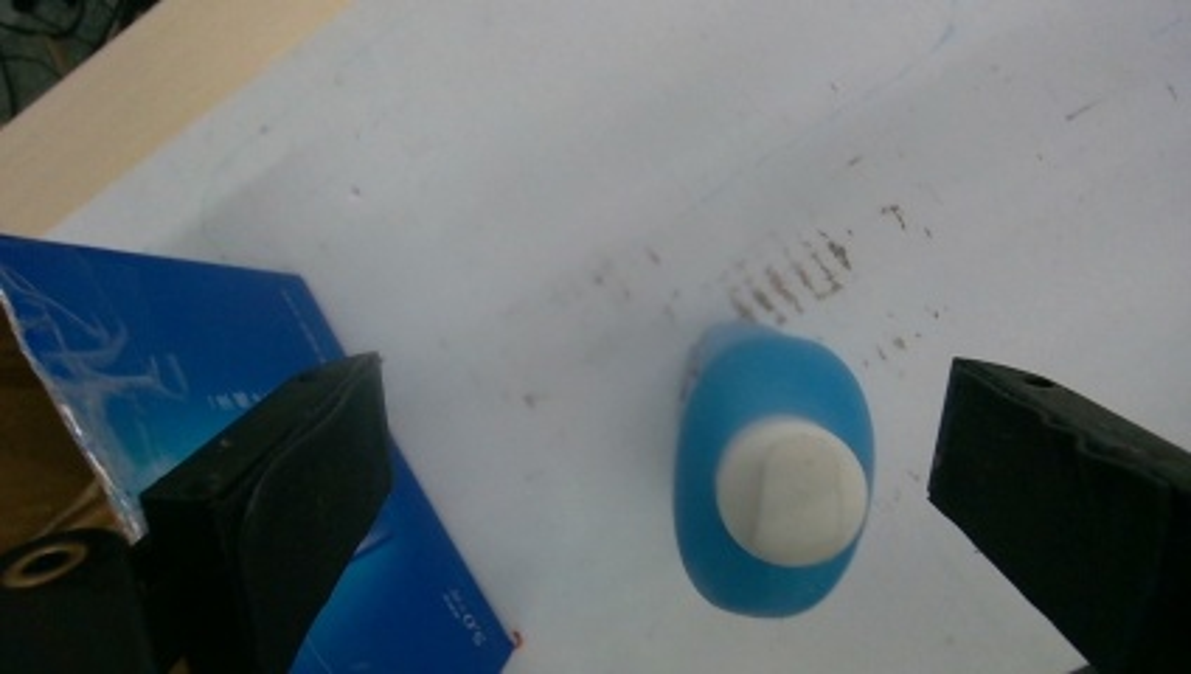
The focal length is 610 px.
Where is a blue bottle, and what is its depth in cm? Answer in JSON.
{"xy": [776, 436], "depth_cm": 13.4}
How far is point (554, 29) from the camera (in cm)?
33.2
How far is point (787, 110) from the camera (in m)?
0.316
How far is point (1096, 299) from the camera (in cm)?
29.6
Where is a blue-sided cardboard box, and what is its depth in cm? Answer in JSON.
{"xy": [164, 341], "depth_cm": 23.3}
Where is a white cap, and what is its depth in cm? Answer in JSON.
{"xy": [790, 484], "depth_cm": 13.1}
